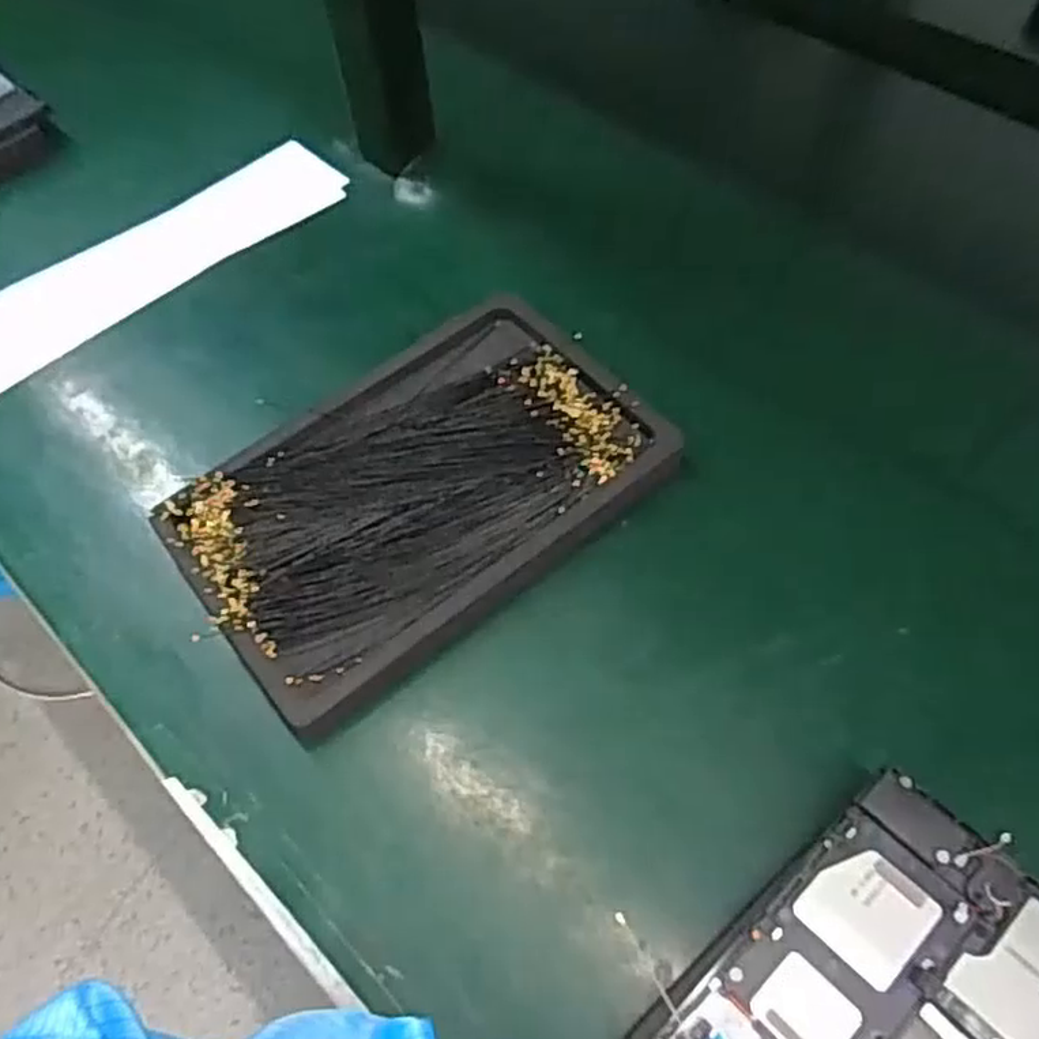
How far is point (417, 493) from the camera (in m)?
0.47
